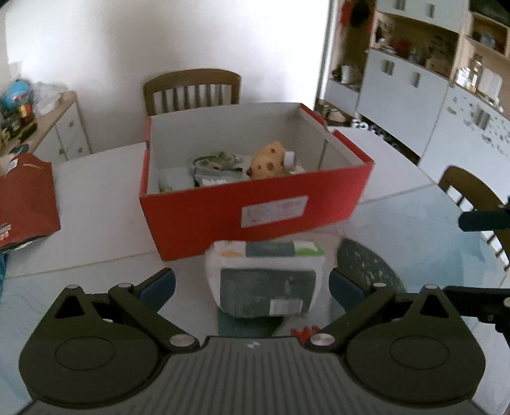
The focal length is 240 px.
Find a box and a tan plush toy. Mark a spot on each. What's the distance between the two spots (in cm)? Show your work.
Box: at (186, 219), depth: about 23.8 cm
Tan plush toy: at (266, 164), depth: about 32.7 cm
Gap across the image: about 11.3 cm
Depth gap = 32.7 - 23.8 = 8.9 cm
Straight-line distance = sqrt(gap across the image^2 + depth gap^2) = sqrt(11.3^2 + 8.9^2) = 14.4 cm
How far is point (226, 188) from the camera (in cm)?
22.3
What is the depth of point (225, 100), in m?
1.062
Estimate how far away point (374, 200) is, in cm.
39.0
